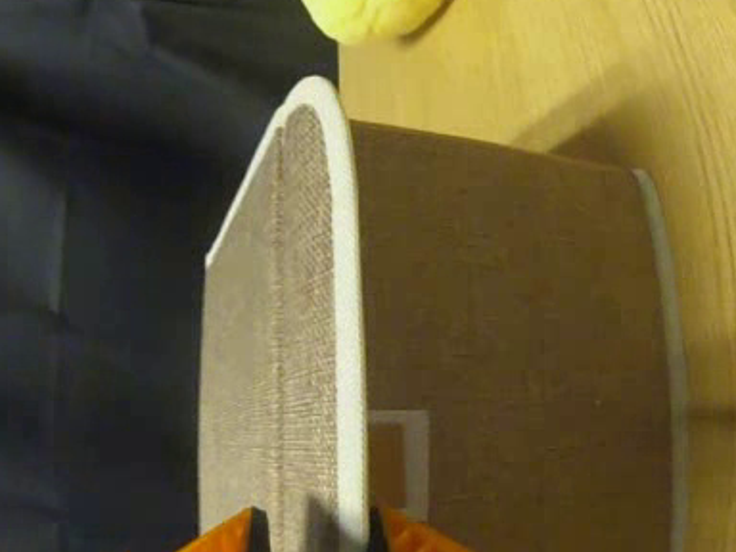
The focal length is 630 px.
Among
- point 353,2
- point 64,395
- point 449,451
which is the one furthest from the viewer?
point 64,395

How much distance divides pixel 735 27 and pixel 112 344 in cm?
89.1

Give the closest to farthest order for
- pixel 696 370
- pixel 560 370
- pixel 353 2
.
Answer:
pixel 560 370, pixel 696 370, pixel 353 2

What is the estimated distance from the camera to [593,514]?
21.3 centimetres

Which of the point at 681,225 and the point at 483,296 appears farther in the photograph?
the point at 681,225

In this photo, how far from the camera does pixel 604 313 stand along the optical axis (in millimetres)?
240

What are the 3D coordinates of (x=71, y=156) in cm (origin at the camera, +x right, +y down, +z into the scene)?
(-46.7, -21.8, 90.4)

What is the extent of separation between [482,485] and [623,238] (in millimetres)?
139

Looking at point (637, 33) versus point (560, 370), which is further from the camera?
point (637, 33)

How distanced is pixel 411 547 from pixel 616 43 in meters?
0.30

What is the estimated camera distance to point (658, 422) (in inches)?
9.62

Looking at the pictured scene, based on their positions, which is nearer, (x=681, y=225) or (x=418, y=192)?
(x=418, y=192)

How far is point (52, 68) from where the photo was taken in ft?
2.89

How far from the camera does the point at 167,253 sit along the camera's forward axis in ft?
3.06

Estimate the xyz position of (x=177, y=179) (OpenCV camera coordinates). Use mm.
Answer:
(-302, -177, 958)

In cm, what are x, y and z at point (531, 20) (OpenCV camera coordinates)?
(11.2, -19.1, 37.4)

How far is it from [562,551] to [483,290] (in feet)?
0.37

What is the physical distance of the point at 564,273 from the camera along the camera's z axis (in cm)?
23.4

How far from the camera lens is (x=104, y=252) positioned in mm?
901

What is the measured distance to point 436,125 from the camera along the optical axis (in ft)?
1.66

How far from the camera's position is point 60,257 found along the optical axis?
0.88 metres

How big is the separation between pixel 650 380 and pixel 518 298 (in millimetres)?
85

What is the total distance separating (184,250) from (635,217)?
787mm
